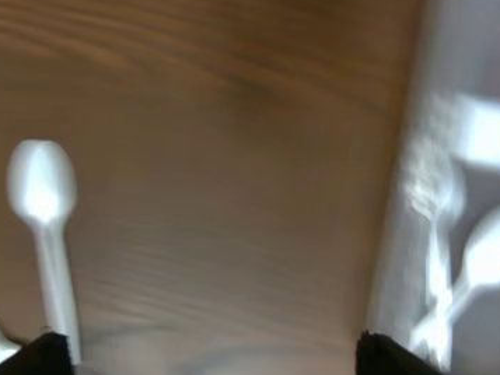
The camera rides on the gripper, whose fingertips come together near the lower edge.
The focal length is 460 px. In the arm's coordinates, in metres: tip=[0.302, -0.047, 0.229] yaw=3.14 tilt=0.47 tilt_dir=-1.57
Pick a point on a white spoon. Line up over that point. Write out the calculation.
White spoon: at (496, 251)
Going straight down, the gripper lands at: (207, 248)
Gap right in the picture ~ 0.212 m
Gap up in the picture ~ -0.001 m
Picture right, in the arm's axes = (cos(yaw), sin(yaw)) = (cos(3.14), sin(3.14)) = (-1.000, 0.002)
Picture up, in the arm's axes = (-sin(yaw), cos(yaw)) = (-0.002, -1.000)
Move = gap right * picture right + gap up * picture up = 0.212 * (-1.000, 0.002) + (-0.001) * (-0.002, -1.000) = (-0.212, 0.001) m
New position = tip + move = (0.302, -0.047) + (-0.212, 0.001) = (0.090, -0.046) m
Length of the move = sqrt((-0.212)**2 + 0.001**2) = 0.212 m
Already lined up (within 0.02 m)? 0.212 >= 0.02, so no
